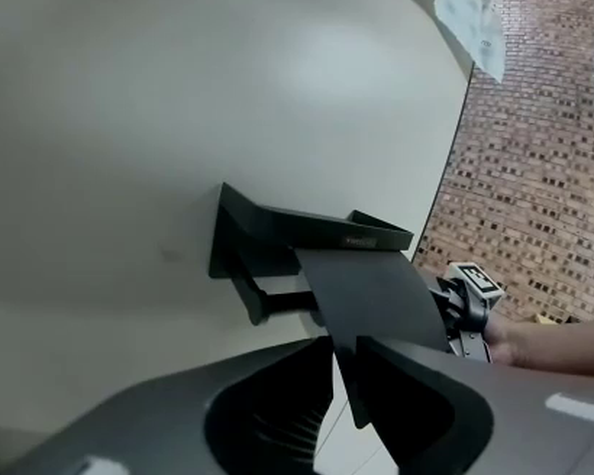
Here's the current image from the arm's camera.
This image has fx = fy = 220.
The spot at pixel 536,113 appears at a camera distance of 106.5 cm.
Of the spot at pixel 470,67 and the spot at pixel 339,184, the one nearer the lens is the spot at pixel 339,184.
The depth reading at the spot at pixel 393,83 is 24.3 cm.
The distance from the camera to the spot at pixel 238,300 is 24.5 cm.
